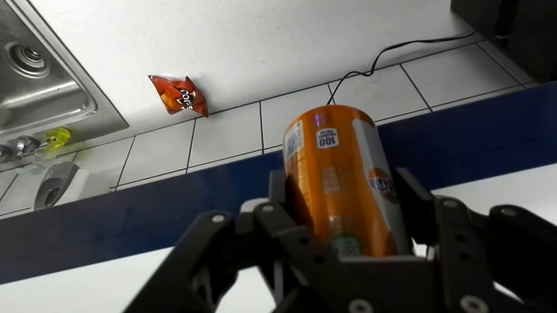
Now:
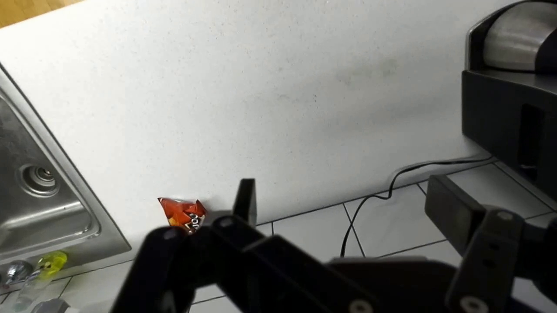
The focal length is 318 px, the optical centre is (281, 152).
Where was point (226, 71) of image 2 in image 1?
out of view
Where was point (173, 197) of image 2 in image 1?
[164, 74]
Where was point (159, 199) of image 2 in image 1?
[149, 76]
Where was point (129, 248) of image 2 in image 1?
[127, 126]
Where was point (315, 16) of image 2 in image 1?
out of view
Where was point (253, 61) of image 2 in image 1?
out of view
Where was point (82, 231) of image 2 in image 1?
[80, 109]
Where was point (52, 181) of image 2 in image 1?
[41, 61]
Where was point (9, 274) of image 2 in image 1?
[19, 147]
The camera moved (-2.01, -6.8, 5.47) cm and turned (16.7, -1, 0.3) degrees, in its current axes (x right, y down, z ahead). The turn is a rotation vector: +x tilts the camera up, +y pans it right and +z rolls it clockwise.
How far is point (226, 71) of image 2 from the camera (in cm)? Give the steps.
Same point in image 1: out of view, so can't triangulate
Estimated depth ≈ 68.1 cm
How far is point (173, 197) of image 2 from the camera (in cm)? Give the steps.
Same point in image 1: (164, 74)
Lens distortion: small
Corrected for the turn = (164, 74) rotated by (-16.7, 1, -0.3) degrees = (173, 169)
Parallax in y = 169 − 197 = -28 px
Pixels from centre = 169 − 152 = 17 px
Depth = (focal length × move down − pixels from centre × move ahead) ÷ parallax = (318 × (-6.8) − 17 × 5.47) ÷ (-28) = (-2162.4 − 92.99) ÷ (-28) = -2255.39 ÷ (-28) = 80.5 cm
